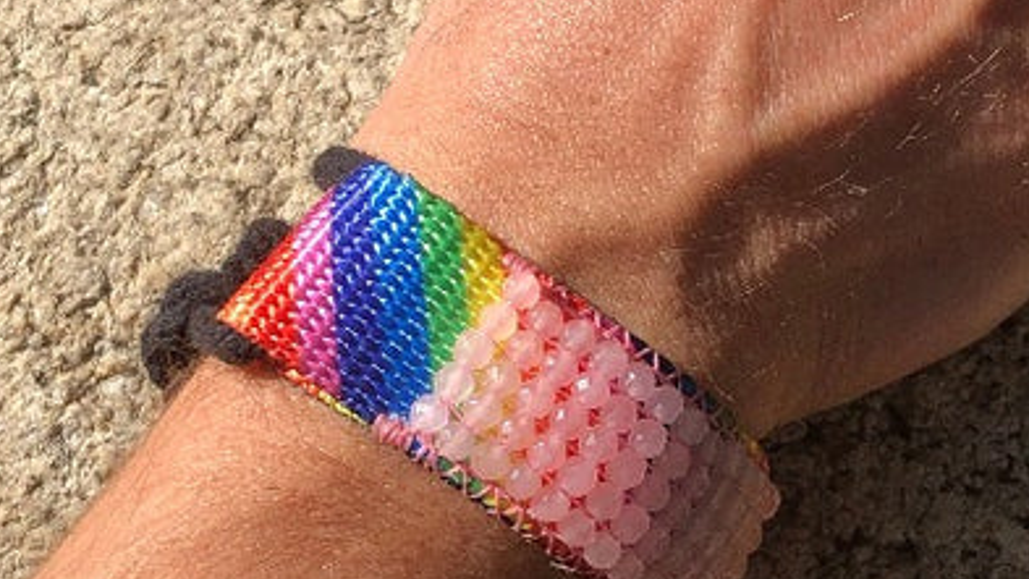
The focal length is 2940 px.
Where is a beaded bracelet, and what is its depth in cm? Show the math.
Position in the image: (511, 394)
Edges: (286, 237), (747, 556)
Size in pixels = √((747 − 286)² + (556 − 237)²) = 561 px
Physical size ≈ 6.6 cm
Depth = focal length × physical size ÷ size in pixels = 2940 × 6.6 ÷ 561 = 34.6 cm
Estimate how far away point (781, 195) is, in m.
0.364
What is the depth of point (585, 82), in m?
0.364
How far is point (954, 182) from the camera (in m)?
0.364
